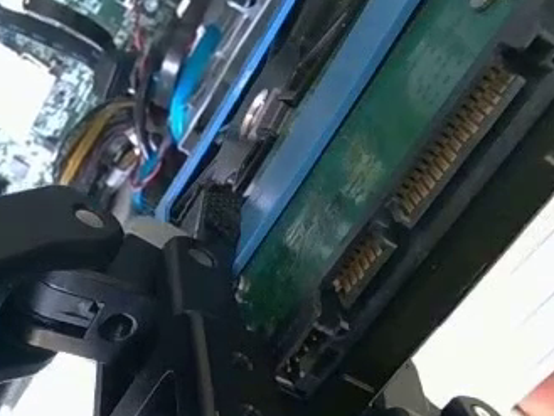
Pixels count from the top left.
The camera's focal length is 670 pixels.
- Measure point 270,96 to point 526,243, straight line. Use metres.
- I'd say 0.359 m.
- How do point 526,243 and point 270,96 compare, which is closer to the camera?
- Closer: point 270,96
- Is point 367,179 or point 228,44 the nearer one?
- Point 367,179 is closer.
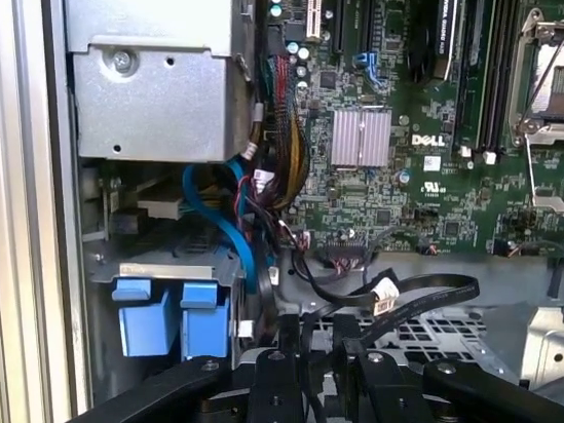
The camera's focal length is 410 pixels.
- Measure point 557,64 to point 410,157, straight line. Use metres.
- I'd say 0.130 m.
- How do point 410,157 and point 392,293 compare, which is closer to the camera?
- Closer: point 392,293
- Is point 556,199 or point 92,50 the nearer one?
- Point 92,50 is closer.
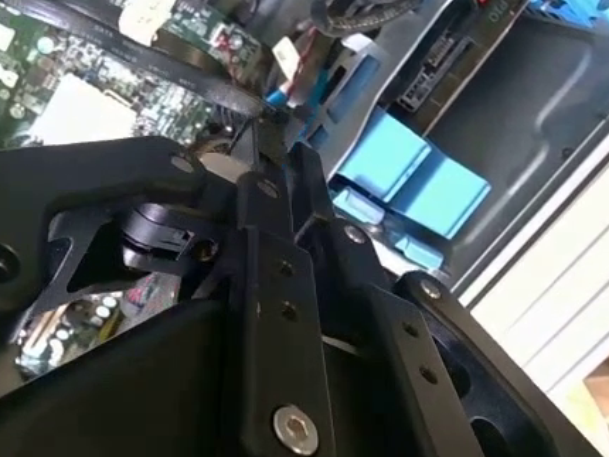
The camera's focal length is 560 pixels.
- Measure point 33,64 to point 109,388, straight line. Use metres.
- I'd say 0.274 m.
- How do point 325,314 and point 109,388 compare, which is closer to the camera?
- Closer: point 109,388
- Is point 71,252 or point 561,143 the nearer one?
- Point 71,252 is closer.
